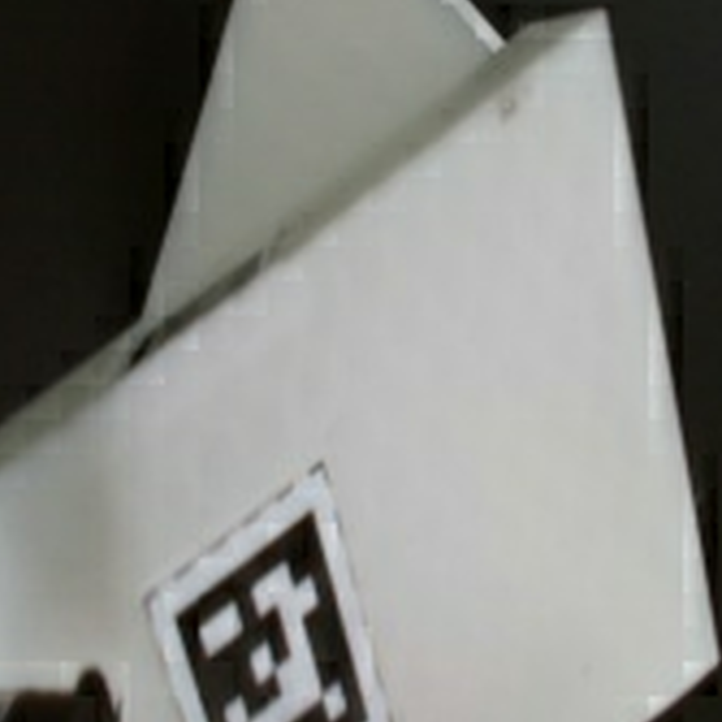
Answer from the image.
white slab position in the image: x=443, y=378
distance from the point at x=564, y=706 to the point at x=629, y=503: 1.9 cm.
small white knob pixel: Small white knob not found.
